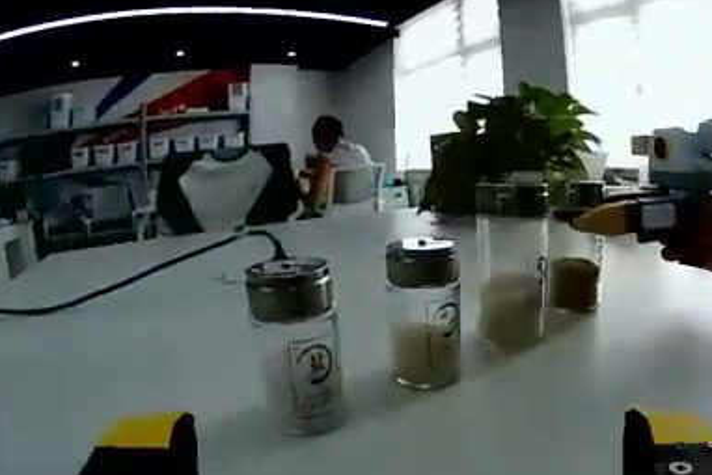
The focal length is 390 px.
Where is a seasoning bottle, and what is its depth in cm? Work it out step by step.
Pixel: (420, 265)
Edge pixels: (420, 239), (429, 388)
Size in the image = sqrt((429 - 420)^2 + (388 - 239)^2) = 149 px
True size ≈ 9.1 cm
Distance from the camera = focal length * true size / size in the image = 390 * 9.1 / 149 = 23.8 cm
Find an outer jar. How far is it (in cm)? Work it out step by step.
Pixel: (509, 209)
Edge pixels: (481, 267), (545, 267)
Size in the image = 545 - 481 = 64 px
True size ≈ 4.7 cm
Distance from the camera = focal length * true size / size in the image = 390 * 4.7 / 64 = 28.6 cm
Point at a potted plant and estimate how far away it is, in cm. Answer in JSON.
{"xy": [532, 131], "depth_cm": 88.3}
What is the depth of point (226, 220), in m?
1.092
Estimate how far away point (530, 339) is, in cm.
28.2
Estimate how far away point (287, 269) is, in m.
0.185
